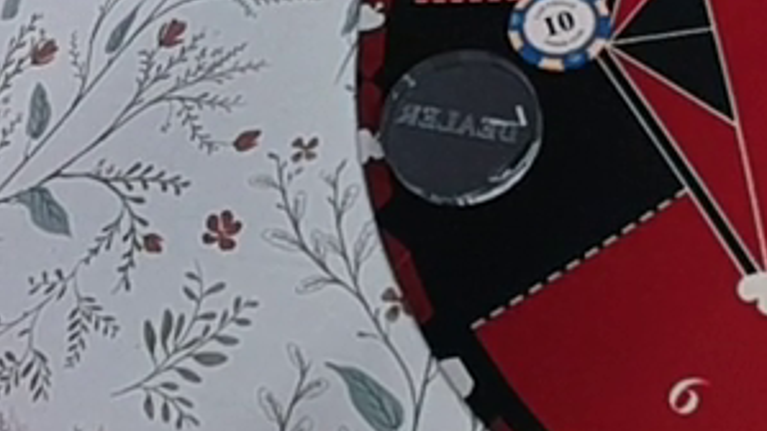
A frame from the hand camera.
A card covers exactly one half of the image, right or left. Which half must it be if the single chip near (560, 26) is showing?
(A) right (B) left
B
Which side of the image, right or left, is nearer to the single chip near (560, 26)?
(A) right (B) left
A
Treated as a south-up map, would the dark disc near (460, 126) lie to the south of the single chip near (560, 26)?
(A) no (B) yes
A
